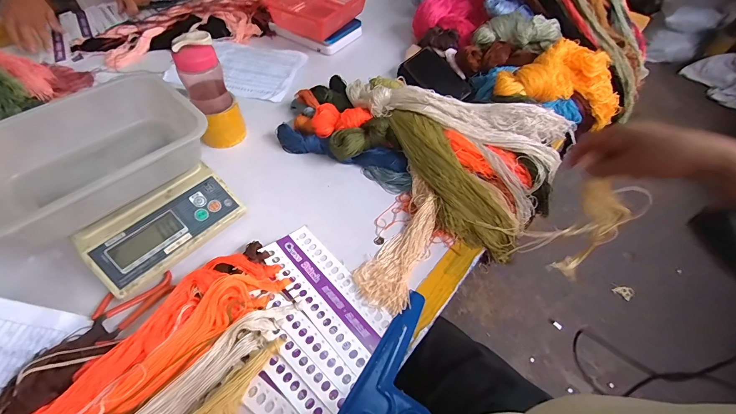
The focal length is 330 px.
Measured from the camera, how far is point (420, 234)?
0.523 m

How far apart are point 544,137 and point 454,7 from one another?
17.44 inches

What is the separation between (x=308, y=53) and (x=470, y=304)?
950 mm

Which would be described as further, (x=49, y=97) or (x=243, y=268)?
(x=49, y=97)

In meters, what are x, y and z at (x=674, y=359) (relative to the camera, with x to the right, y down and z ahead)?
(1.072, 0.535, 1.158)

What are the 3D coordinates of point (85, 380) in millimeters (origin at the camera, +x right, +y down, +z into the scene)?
(-311, 191, 365)

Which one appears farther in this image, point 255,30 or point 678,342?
point 678,342

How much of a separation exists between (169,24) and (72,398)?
85.1 cm

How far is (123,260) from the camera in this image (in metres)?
0.442

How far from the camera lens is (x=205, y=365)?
389mm

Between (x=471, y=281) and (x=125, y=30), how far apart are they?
1.274 metres

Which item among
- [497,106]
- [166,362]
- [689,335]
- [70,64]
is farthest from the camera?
[689,335]

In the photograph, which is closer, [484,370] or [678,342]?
[484,370]

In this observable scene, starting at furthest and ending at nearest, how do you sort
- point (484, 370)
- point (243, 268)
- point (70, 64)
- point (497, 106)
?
point (70, 64)
point (497, 106)
point (484, 370)
point (243, 268)

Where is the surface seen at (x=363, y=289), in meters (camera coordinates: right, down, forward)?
(-0.007, 0.117, 0.469)

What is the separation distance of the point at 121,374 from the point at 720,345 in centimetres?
170.2

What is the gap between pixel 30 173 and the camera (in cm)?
47.6

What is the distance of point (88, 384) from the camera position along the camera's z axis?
36.6 cm

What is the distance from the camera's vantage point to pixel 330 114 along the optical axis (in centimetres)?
61.8

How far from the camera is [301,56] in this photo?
842 mm

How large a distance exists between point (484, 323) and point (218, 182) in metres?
0.975

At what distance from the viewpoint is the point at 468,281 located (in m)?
1.206

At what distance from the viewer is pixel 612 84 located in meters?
0.750
